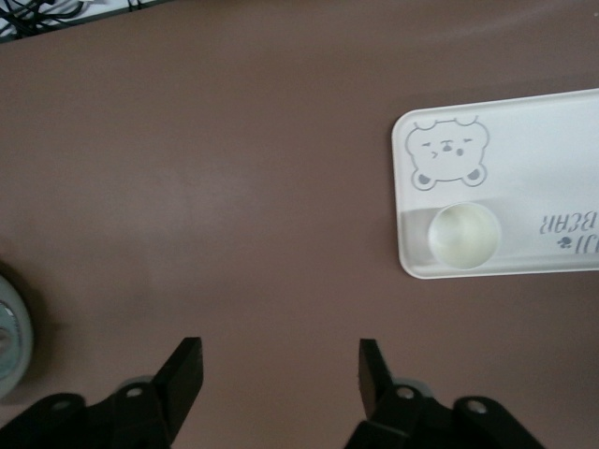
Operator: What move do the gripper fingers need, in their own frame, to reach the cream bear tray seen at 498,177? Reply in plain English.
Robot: The cream bear tray seen at 498,177 is 26.1 cm right, 10.1 cm up and 30.9 cm forward.
